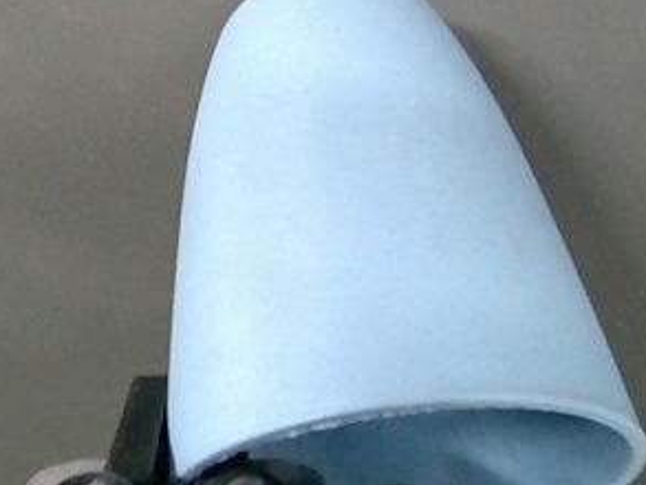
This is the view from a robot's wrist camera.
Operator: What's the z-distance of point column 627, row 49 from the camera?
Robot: 0.196 m
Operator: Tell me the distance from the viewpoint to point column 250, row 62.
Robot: 0.174 m
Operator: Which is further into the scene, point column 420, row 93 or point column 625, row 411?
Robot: point column 420, row 93
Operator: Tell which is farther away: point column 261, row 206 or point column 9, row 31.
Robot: point column 9, row 31
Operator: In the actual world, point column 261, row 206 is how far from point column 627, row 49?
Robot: 0.102 m
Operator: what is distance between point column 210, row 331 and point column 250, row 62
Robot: 0.063 m
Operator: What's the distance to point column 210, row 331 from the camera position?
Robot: 0.138 m
